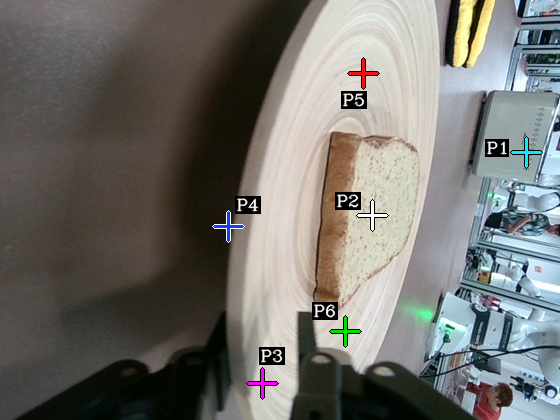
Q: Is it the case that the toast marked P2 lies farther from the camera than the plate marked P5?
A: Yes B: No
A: A
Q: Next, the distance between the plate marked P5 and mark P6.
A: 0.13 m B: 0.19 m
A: B
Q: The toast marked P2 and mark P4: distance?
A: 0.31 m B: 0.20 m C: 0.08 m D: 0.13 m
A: D
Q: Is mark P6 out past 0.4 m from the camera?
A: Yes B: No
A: B
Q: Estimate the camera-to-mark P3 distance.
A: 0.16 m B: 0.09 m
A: A
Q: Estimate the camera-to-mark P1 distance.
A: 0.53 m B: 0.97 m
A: B
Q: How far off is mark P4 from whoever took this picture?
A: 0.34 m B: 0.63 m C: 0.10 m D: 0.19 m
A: D
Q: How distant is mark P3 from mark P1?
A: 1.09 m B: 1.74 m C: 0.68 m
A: A
